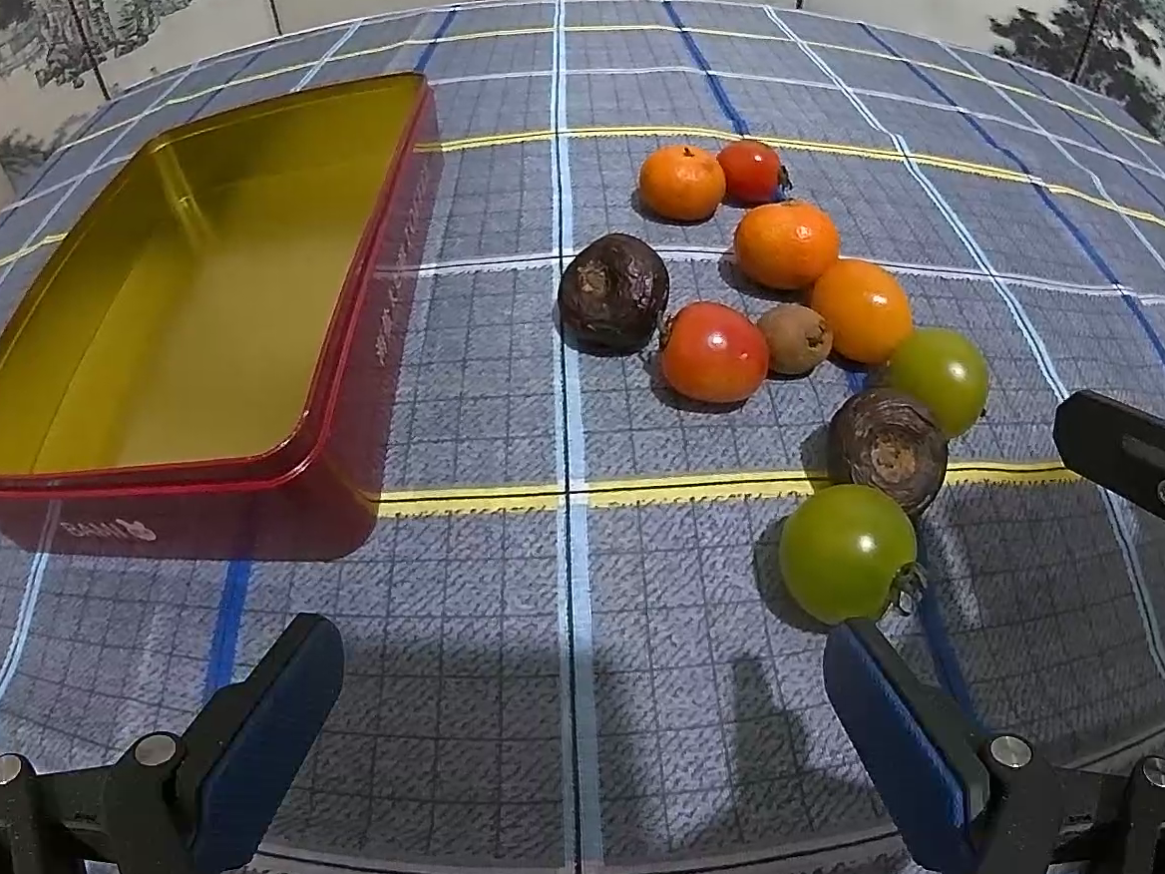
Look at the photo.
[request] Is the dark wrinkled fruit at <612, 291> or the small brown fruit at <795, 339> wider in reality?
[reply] dark wrinkled fruit
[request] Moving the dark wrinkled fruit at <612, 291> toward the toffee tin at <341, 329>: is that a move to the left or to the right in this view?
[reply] left
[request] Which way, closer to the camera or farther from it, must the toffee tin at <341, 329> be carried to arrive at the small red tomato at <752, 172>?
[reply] farther
